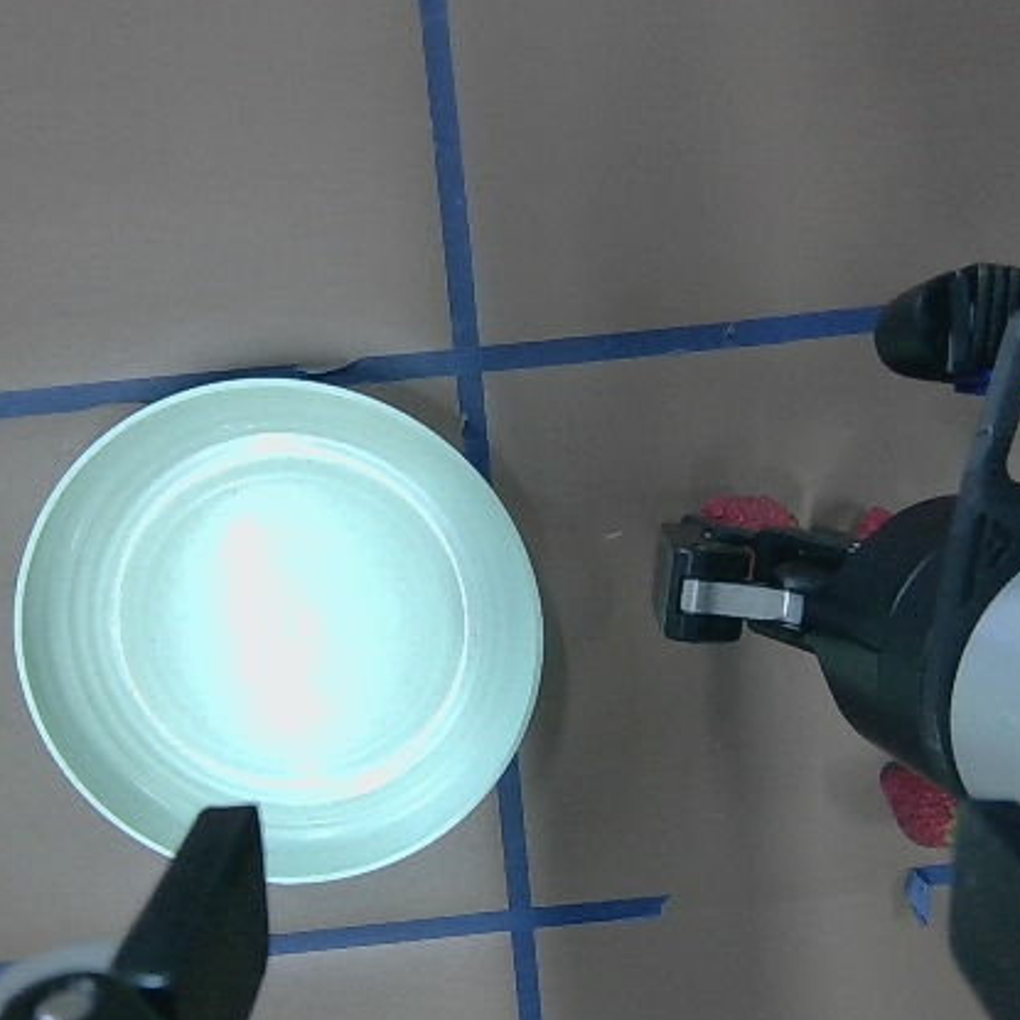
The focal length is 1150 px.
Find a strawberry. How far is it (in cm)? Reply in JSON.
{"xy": [922, 809], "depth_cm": 46.3}
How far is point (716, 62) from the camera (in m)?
0.41
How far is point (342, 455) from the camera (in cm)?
43.5
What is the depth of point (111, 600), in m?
0.44
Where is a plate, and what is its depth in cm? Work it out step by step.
Pixel: (276, 608)
Edges: (22, 564), (534, 692)
Size in the image = sqrt((534 - 22)**2 + (692 - 564)**2) = 528 px
Actual size ~ 19.8 cm
Distance from the camera = focal length * actual size / size in the image = 1150 * 19.8 / 528 = 43.1 cm
